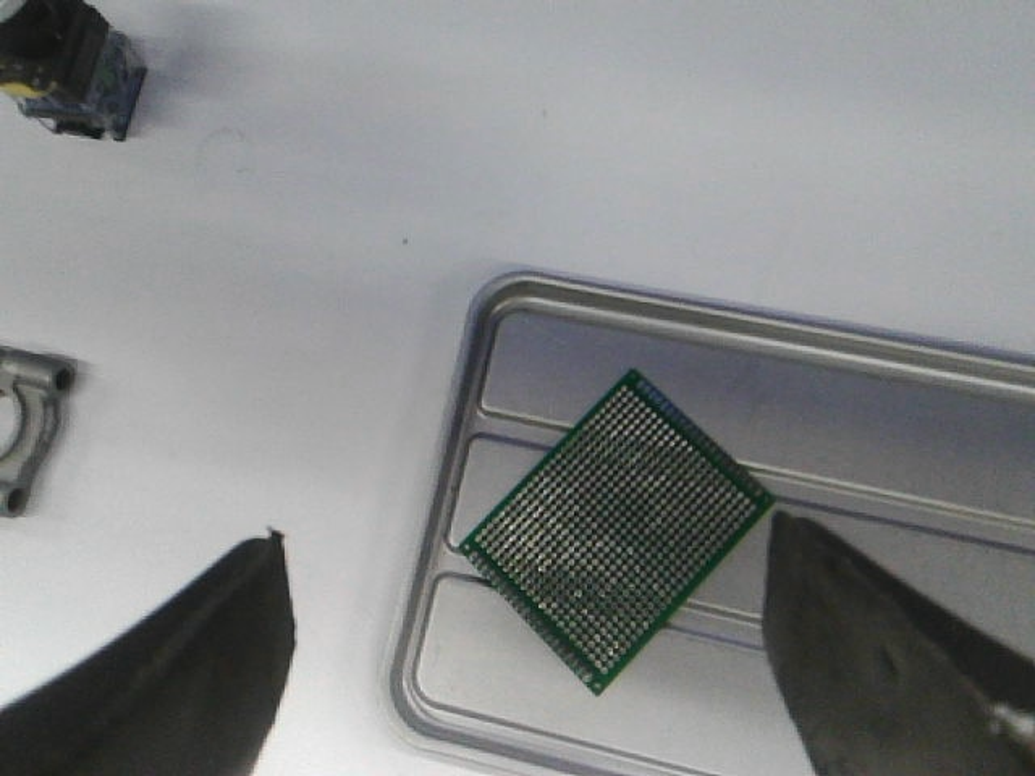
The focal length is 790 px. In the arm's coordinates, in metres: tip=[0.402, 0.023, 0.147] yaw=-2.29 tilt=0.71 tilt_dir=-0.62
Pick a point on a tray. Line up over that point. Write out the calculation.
Tray: at (890, 437)
Going straight down, the gripper lands at: (566, 622)
Gap right in the picture ≈ 0.100 m
Gap up in the picture ≈ 0.051 m
Picture right, in the arm's axes = (cos(yaw), sin(yaw)) = (cos(-2.29), sin(-2.29)) = (-0.659, -0.752)
Picture up, in the arm's axes = (-sin(yaw), cos(yaw)) = (0.752, -0.659)
Move = gap right × picture right + gap up × picture up = 0.100 × (-0.659, -0.752) + 0.051 × (0.752, -0.659) = (-0.028, -0.109) m
Goal = tip + move = (0.402, 0.023) + (-0.028, -0.109) = (0.374, -0.086) m
Distance to move = √((-0.028)² + (-0.109)²) = 0.113 m
Lined up before the move (within 0.02 m)? 0.113 ≥ 0.02, so no
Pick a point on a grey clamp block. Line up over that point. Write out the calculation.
Grey clamp block: at (38, 380)
Going straight down, the gripper lands at: (566, 622)
Gap right in the picture ≈ -0.167 m
Gap up in the picture ≈ 0.081 m
Picture right, in the arm's axes = (cos(yaw), sin(yaw)) = (cos(-2.29), sin(-2.29)) = (-0.659, -0.752)
Picture up, in the arm's axes = (-sin(yaw), cos(yaw)) = (0.752, -0.659)
Move = gap right × picture right + gap up × picture up = -0.167 × (-0.659, -0.752) + 0.081 × (0.752, -0.659) = (0.171, 0.072) m
Goal = tip + move = (0.402, 0.023) + (0.171, 0.072) = (0.573, 0.095) m
Distance to move = √(0.171² + 0.072²) = 0.186 m
Lined up before the move (within 0.02 m)? 0.186 ≥ 0.02, so no
